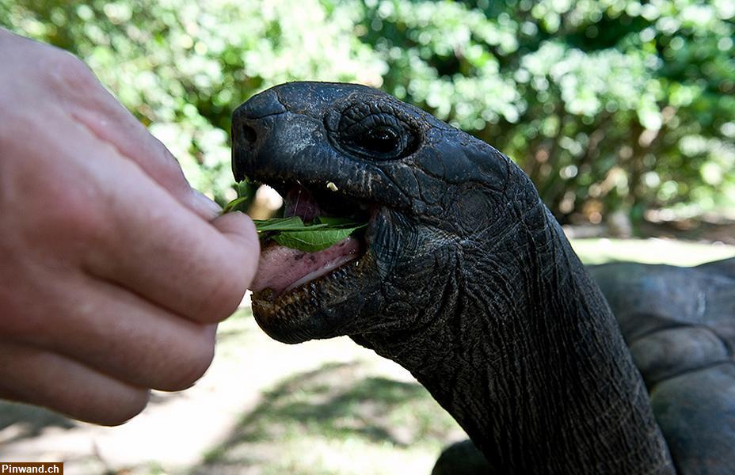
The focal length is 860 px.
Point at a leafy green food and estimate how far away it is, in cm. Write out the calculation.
Location: (296, 226)
Edges: (225, 206), (342, 239)
Span in the image = sqrt((342 - 225)^2 + (239 - 206)^2) = 122 px
Real span: about 4.8 cm
Depth = focal length * real span / span in the image = 860 * 4.8 / 122 = 33.8 cm
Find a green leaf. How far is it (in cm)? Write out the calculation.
Location: (314, 238)
Edges: (273, 240), (367, 225)
Span in the image = sqrt((367 - 273)^2 + (240 - 225)^2) = 95 px
Real span: about 3.7 cm
Depth = focal length * real span / span in the image = 860 * 3.7 / 95 = 33.5 cm
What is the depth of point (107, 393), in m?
0.261
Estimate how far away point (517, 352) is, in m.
0.408
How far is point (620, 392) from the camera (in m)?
0.418
